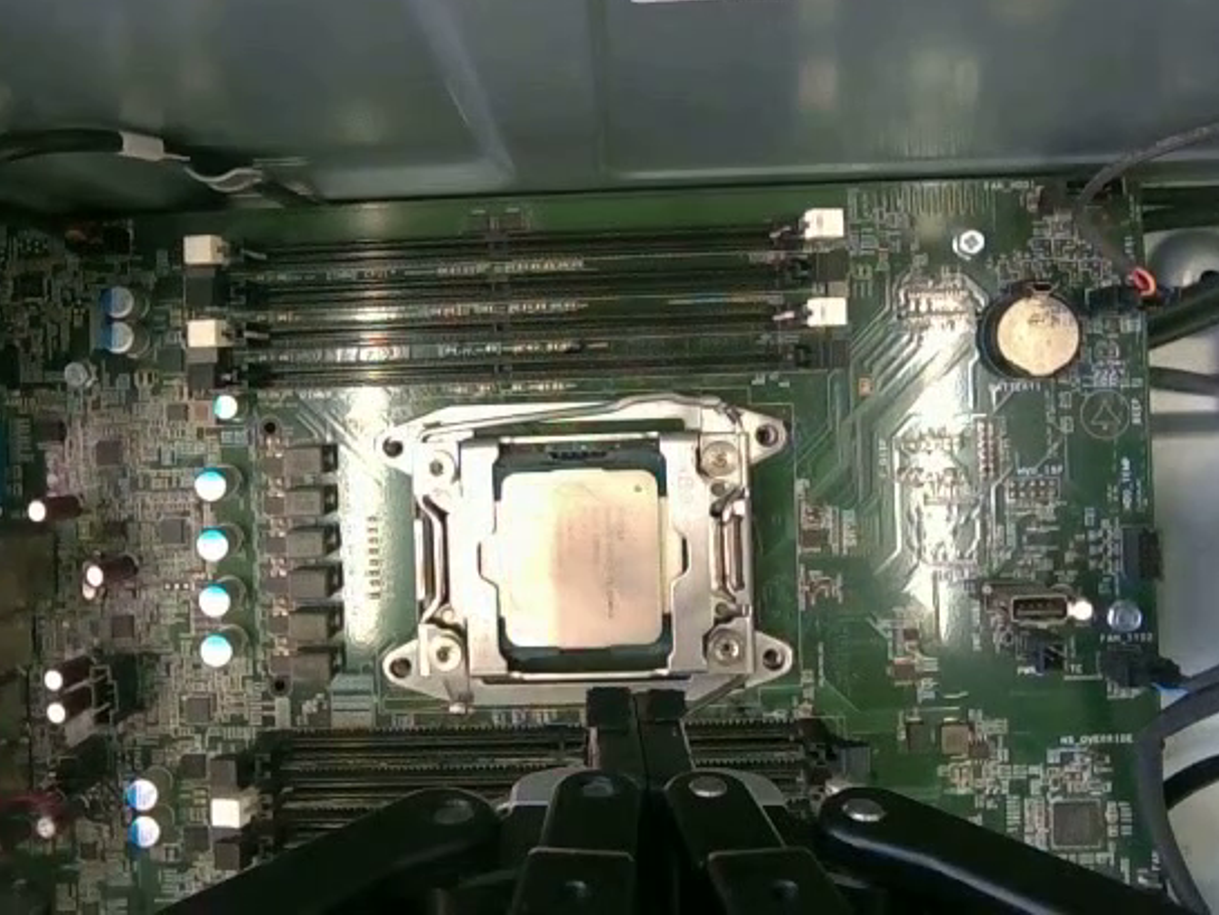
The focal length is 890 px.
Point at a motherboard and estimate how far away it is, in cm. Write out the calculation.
Pixel: (383, 477)
Edges: (53, 561), (1151, 530)
Span in the image = sqrt((1151 - 53)^2 + (561 - 530)^2) = 1098 px
Real span: about 27.8 cm
Distance = focal length * real span / span in the image = 890 * 27.8 / 1098 = 22.5 cm
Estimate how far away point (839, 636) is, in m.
0.222
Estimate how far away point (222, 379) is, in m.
0.212
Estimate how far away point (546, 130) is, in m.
0.181
